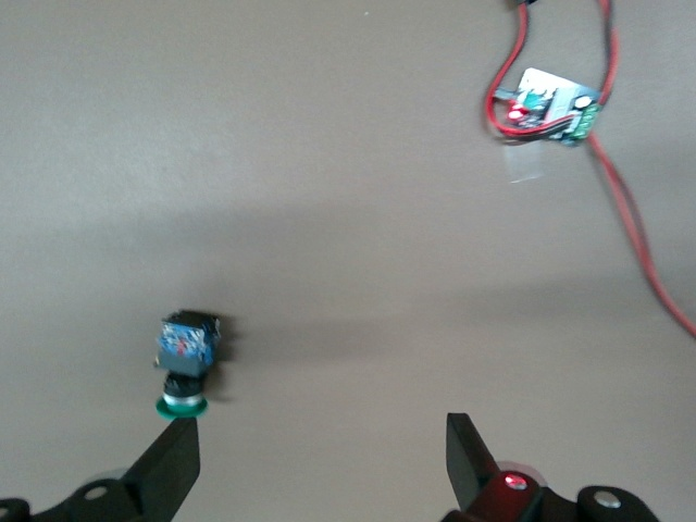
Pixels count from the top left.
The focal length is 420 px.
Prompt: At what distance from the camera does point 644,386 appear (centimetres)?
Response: The depth is 30.8 centimetres.

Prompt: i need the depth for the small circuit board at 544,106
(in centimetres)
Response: Maybe 26.4 centimetres.

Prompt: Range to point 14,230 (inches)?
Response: It's roughly 13.0 inches from the lens.

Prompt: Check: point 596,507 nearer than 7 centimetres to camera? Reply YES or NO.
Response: NO

